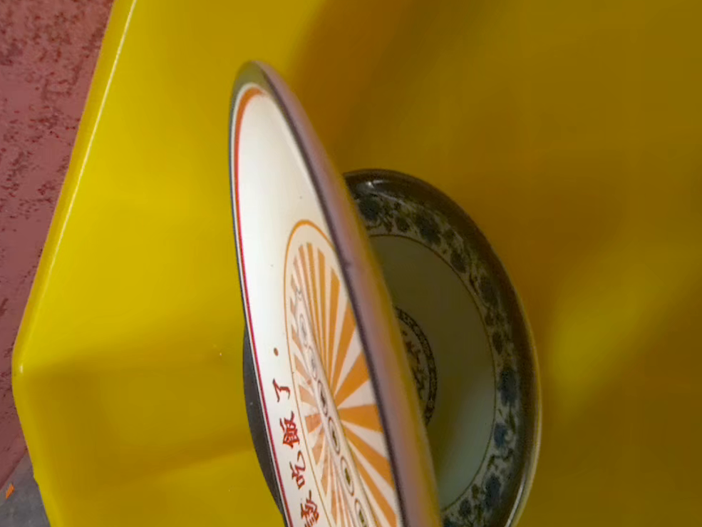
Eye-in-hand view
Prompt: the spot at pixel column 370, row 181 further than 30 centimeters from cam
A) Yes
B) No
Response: B

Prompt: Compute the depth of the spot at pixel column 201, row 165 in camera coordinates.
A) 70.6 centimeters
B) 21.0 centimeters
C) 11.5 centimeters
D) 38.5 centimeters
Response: B

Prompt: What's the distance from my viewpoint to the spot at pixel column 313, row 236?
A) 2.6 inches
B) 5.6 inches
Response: B

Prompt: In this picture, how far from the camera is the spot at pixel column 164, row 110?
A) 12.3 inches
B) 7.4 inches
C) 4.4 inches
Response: B

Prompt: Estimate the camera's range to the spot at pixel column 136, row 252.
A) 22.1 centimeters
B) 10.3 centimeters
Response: A

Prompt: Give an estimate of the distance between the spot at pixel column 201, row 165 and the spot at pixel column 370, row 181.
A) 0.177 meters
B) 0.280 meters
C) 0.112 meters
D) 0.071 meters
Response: D

